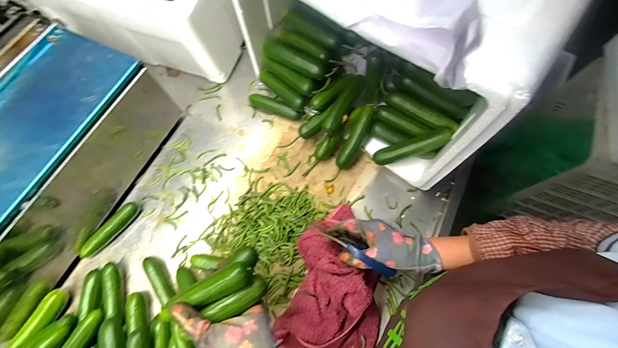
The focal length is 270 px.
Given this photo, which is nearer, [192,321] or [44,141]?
[192,321]

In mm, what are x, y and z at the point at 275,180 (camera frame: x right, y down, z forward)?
(-67, 13, 548)

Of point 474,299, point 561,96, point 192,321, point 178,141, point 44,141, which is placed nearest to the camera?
point 474,299

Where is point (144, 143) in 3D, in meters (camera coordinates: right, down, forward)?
(-0.349, -0.066, 0.579)

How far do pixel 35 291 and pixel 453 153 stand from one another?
70.5 centimetres

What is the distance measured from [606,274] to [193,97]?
0.70 meters

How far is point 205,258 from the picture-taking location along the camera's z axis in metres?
0.47

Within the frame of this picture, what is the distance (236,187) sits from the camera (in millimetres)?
544

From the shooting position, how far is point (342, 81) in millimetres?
554

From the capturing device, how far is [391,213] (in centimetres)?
51.2

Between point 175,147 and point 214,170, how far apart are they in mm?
100

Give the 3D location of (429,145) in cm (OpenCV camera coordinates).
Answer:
(19.9, -4.7, 45.2)

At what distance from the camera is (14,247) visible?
487 millimetres

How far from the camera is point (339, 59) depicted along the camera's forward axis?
0.57 metres

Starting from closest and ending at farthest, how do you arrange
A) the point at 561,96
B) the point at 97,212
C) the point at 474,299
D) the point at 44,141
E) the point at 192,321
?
the point at 474,299 < the point at 192,321 < the point at 44,141 < the point at 97,212 < the point at 561,96

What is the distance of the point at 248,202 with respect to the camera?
20.75 inches

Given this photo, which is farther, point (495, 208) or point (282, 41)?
point (495, 208)

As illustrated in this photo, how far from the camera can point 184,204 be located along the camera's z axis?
0.54 metres

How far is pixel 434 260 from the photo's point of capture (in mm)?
362

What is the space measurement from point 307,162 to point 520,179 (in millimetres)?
963

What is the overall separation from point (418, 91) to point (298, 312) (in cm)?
42.6

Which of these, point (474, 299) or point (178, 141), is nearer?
point (474, 299)

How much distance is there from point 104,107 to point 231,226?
0.28 meters
